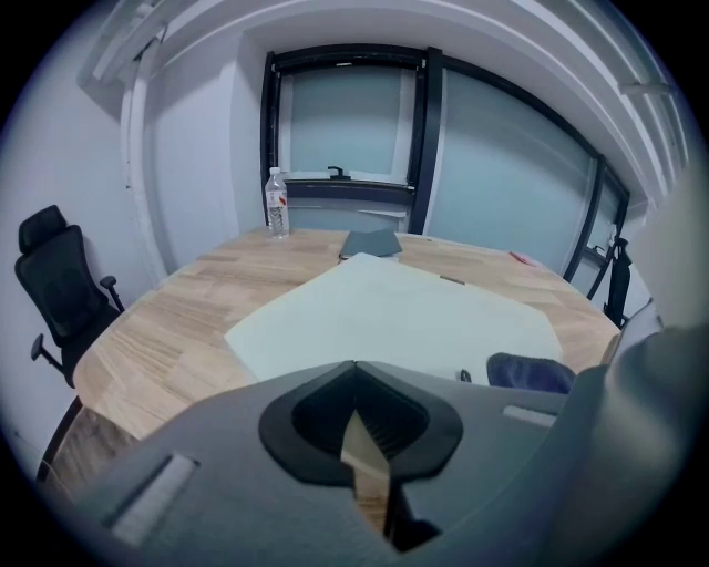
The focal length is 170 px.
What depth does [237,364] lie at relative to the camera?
6.19 inches

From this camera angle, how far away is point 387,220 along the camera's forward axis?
995 mm

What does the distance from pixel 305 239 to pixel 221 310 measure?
360 mm

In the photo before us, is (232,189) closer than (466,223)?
Yes

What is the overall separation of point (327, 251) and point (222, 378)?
0.365 m

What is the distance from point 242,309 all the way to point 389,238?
0.411 meters

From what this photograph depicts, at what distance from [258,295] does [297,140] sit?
1027 mm

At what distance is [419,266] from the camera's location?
408 mm

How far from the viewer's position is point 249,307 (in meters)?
0.241

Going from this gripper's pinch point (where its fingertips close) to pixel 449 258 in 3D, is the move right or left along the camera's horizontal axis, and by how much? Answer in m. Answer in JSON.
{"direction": "right", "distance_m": 0.286}

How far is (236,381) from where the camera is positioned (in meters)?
0.141

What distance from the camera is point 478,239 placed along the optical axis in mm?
979

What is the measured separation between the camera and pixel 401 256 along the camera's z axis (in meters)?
0.455

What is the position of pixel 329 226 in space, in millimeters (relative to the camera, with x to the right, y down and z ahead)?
(-157, -350, 1049)

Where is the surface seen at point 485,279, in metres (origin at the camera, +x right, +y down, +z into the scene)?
(0.345, -0.002, 0.372)

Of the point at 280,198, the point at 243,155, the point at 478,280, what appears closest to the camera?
the point at 478,280

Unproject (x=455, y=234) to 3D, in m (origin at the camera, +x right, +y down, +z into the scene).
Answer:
(0.672, -0.305, 0.985)

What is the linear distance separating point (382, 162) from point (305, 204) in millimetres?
530

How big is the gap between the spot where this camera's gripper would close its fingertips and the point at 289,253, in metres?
0.391

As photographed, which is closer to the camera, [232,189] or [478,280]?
[478,280]

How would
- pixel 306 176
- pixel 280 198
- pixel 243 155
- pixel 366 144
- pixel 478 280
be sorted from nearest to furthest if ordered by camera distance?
pixel 478 280 < pixel 280 198 < pixel 243 155 < pixel 366 144 < pixel 306 176

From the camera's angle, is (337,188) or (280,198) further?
(337,188)

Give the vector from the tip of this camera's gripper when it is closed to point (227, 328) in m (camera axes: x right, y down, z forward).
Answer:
(-0.186, 0.015, 0.089)

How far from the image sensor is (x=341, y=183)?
86.7cm

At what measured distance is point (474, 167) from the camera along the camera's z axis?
76.4 centimetres

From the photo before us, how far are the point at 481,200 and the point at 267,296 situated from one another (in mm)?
1243
